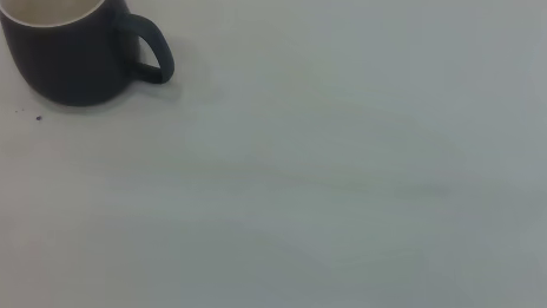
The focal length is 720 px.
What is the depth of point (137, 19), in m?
0.539
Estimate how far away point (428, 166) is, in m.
0.557
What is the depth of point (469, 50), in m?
0.615
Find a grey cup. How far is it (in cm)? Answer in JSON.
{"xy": [70, 30], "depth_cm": 50.7}
